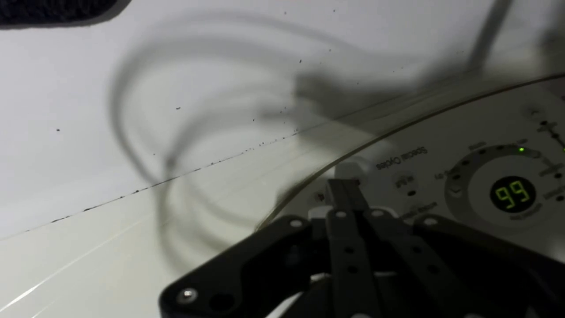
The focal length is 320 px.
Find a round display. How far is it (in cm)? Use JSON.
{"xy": [513, 190], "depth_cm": 22.9}
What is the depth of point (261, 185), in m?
0.231
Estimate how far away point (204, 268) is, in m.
0.096
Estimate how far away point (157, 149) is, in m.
0.218
